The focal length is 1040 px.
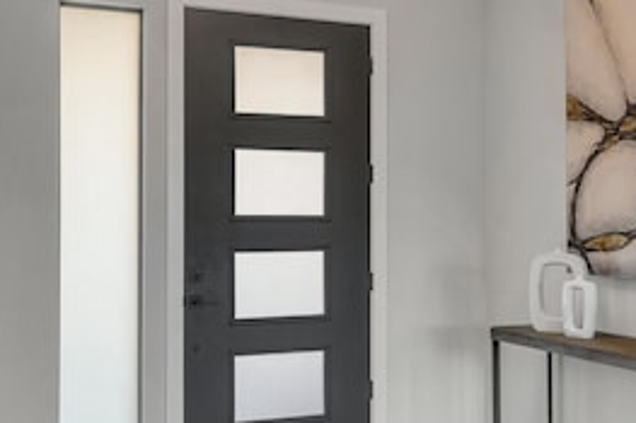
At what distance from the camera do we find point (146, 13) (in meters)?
5.14

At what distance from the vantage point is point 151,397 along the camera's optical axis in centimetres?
513

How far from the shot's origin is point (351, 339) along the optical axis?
547 cm

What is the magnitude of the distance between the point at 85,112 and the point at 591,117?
7.91 ft

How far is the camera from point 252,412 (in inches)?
209

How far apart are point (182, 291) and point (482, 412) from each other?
1.78 metres

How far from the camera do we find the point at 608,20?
4.48 metres

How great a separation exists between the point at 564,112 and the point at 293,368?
187cm

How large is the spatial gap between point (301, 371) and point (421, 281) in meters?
0.79

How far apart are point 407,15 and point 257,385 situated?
6.80 feet

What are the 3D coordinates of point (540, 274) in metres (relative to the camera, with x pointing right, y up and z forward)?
(1.05, -0.30, 4.84)

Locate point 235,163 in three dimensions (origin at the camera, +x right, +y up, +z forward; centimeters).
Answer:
(-40, 24, 526)

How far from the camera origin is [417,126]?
558cm

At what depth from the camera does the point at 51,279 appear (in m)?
4.97

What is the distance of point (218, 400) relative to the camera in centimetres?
523

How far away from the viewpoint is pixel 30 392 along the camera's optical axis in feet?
16.2

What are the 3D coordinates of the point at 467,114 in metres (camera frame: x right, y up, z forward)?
(0.83, 0.53, 5.70)

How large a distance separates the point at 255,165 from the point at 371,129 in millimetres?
654
